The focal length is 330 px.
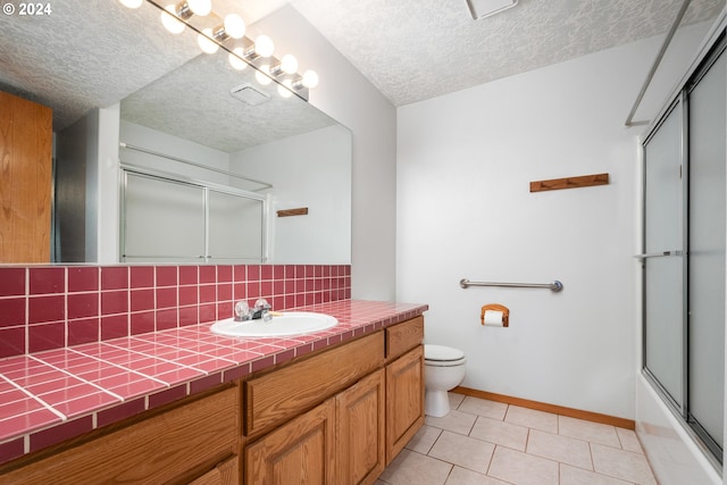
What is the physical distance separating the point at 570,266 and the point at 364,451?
5.66 feet

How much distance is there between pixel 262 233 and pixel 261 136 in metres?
0.45

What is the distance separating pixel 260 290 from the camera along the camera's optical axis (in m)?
1.50

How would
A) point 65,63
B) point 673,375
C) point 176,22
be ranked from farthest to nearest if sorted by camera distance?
point 673,375
point 176,22
point 65,63

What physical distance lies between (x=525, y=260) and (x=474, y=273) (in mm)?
355

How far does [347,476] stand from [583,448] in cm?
141

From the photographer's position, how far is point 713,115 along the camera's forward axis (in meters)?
1.12

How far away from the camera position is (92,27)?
0.96m

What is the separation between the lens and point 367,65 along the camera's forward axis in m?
2.21

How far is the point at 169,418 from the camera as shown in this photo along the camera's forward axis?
647 millimetres

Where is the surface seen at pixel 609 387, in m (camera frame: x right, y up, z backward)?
(1.51, -0.89, -2.01)

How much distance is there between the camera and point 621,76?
2.02 m

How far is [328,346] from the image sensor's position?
1099 millimetres

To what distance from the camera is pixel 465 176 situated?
2496mm

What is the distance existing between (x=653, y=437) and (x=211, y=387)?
6.59 ft

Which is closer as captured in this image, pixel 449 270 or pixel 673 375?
pixel 673 375

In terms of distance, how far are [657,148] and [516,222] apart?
0.83 metres

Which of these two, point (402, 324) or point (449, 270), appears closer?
point (402, 324)

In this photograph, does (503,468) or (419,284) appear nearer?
(503,468)

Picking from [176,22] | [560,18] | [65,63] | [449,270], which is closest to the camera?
[65,63]

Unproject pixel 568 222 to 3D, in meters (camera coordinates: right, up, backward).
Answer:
(1.34, 0.13, -2.14)

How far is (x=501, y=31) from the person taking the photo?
6.16 feet

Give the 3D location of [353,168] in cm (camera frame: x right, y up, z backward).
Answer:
(-6, 49, -219)
